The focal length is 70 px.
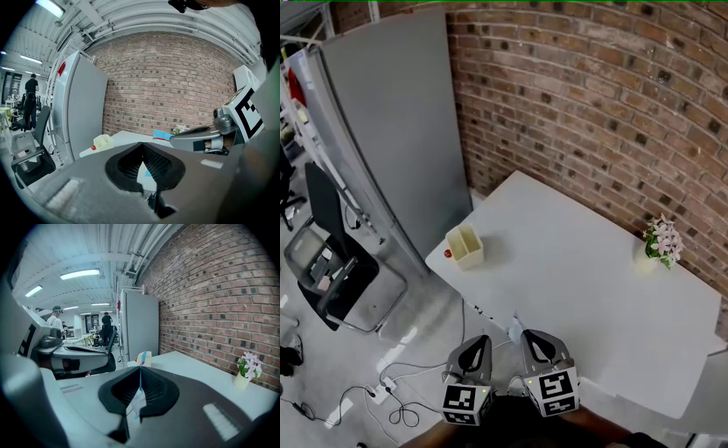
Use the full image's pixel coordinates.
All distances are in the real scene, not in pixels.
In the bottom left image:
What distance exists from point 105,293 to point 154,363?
3866 mm

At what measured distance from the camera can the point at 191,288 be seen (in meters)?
0.480

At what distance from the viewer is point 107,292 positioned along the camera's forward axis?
274.4 centimetres

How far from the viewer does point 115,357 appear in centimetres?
202.1

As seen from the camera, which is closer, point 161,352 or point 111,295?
point 161,352

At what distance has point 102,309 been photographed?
143.32 inches

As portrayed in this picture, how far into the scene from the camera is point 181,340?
0.683m

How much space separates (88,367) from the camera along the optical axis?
90 mm

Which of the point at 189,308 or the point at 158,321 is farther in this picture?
the point at 158,321

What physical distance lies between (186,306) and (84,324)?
5.034m

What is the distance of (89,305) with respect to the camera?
330.0 cm

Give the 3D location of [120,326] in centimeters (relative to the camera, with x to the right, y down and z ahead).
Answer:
(-38.3, -14.6, 116.4)

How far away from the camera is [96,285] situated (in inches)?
83.55

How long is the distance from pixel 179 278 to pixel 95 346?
11.289ft

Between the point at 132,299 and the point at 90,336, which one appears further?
the point at 90,336

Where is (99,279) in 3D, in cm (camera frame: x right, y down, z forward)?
(-154.3, -203.6, 177.9)

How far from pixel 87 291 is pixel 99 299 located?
3.448 ft
